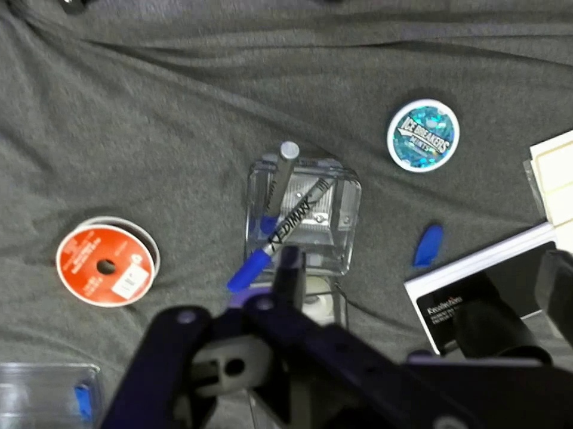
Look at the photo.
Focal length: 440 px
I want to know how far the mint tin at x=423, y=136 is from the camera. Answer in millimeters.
The camera is 465 millimeters from the mint tin at x=423, y=136.
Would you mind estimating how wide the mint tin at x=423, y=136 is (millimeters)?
It's about 78 millimeters across.
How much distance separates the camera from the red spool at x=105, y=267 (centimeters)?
That's 48.1 centimeters.
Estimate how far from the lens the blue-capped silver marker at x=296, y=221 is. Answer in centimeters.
It's about 41.9 centimeters away.
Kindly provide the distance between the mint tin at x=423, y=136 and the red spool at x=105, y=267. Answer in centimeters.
Roughly 37.4 centimeters in a straight line.
